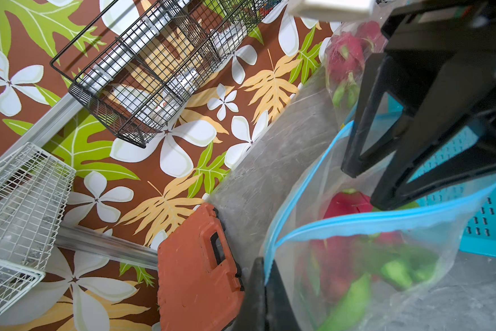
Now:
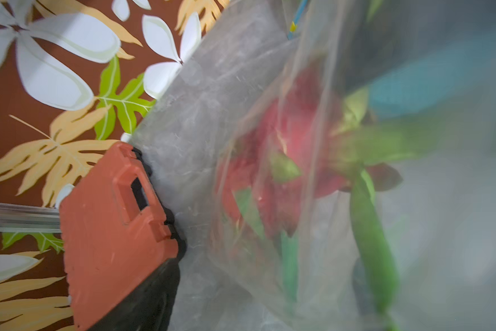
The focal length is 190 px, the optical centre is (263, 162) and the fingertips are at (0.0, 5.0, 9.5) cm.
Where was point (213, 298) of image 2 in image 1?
out of view
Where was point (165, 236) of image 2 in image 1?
[237, 287]
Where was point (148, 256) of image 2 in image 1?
[225, 302]
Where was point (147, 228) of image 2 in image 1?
[225, 278]
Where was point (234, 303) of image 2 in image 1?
out of view
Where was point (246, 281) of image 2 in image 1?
out of view
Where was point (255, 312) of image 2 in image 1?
out of view
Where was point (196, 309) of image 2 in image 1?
out of view
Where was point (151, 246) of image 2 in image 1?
[227, 295]
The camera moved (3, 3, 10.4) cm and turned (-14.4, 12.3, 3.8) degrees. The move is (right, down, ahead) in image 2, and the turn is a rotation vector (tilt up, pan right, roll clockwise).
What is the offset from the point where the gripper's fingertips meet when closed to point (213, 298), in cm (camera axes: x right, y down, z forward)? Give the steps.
Match in image 1: out of view, so can't triangulate
Estimated depth ≈ 28.2 cm
Right of the camera ≈ -7.4 cm
Down from the camera ≈ 18.8 cm
From the fingertips = (right, down, depth) − fingertips = (-7.4, 18.8, 28.2) − (0.0, 5.0, 9.5) = (-7.4, 13.8, 18.7) cm
Between the fingers? no
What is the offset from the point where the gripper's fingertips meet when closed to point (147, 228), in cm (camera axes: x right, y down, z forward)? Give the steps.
Match in image 1: (225, 278)
Lens distortion: small
With the camera's turn undone = (225, 278) rotated by (14.4, -12.3, -3.8) degrees = (193, 228)
Parallax in x = 193 − 147 = 46 px
Pixels from centre = 193 − 263 = -70 px
Depth = (focal length × move right − pixels from centre × move ahead) / parallax = (190 × 3 − (-70) × 10.4) / 46 = (570 − (-728)) / 46 = 1298 / 46 = 28.2 cm
Right of the camera ≈ -17.1 cm
Down from the camera ≈ 9.2 cm
From the fingertips = (right, down, depth) − fingertips = (-17.1, 9.2, 28.2) − (0.0, 5.0, 9.5) = (-17.1, 4.2, 18.7) cm
Between the fingers? no
